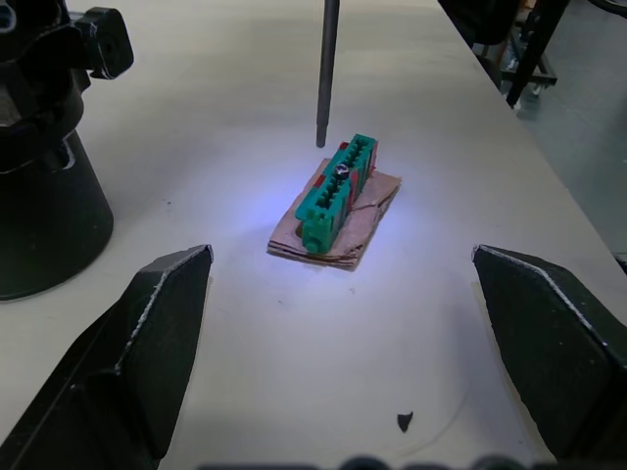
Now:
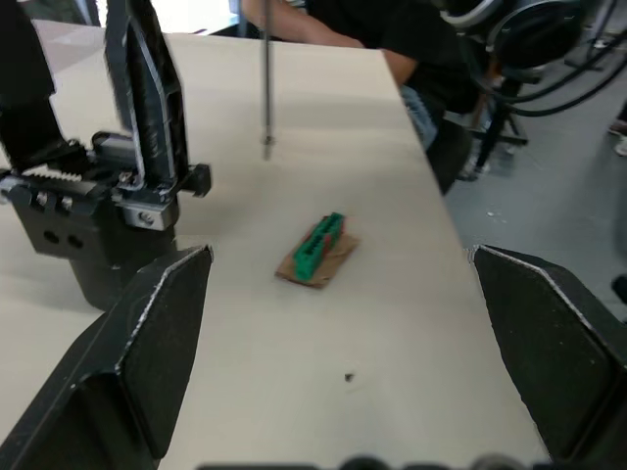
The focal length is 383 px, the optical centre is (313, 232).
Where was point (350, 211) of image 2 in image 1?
[384, 139]
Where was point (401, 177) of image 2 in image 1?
[452, 94]
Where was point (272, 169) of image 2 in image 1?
[265, 85]
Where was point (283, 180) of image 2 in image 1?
[281, 99]
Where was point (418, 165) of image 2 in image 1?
[474, 79]
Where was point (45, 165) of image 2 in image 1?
out of view
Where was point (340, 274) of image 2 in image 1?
[378, 239]
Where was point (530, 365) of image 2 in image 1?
on the gripper
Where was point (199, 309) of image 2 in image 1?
on the gripper
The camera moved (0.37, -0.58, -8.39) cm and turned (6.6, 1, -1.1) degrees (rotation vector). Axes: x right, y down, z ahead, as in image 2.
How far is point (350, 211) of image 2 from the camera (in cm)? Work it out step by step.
In image 1: (384, 139)
Lens distortion: small
Without the rotation = (384, 139) rotated by (-6.6, -1, 1.1) degrees = (377, 186)
Disparity in x = 377 − 350 = 27 px
Pixels from centre = 377 − 313 = 64 px
Depth = (focal length × move right − pixels from centre × move ahead) ÷ disparity = (383 × 0.37 − 64 × (-8.39)) ÷ 27 = (141.71 − (-536.96)) ÷ 27 = 678.67 ÷ 27 = 25.1 cm
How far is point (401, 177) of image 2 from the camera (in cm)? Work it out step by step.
In image 1: (452, 94)
Lens distortion: small
Without the rotation = (452, 94) rotated by (-6.6, -1, 1.1) degrees = (442, 145)
Disparity in x = 442 − 401 = 41 px
Pixels from centre = 442 − 313 = 129 px
Depth = (focal length × move right − pixels from centre × move ahead) ÷ disparity = (383 × 0.37 − 129 × (-8.39)) ÷ 41 = (141.71 − (-1082.31)) ÷ 41 = 1224.02 ÷ 41 = 29.9 cm
